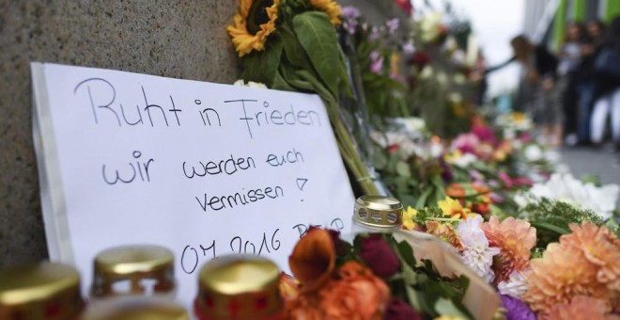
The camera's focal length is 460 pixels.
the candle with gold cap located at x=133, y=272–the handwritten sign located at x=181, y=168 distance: 7 inches.
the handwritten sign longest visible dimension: 13 inches.
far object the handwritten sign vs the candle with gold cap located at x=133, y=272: The handwritten sign.
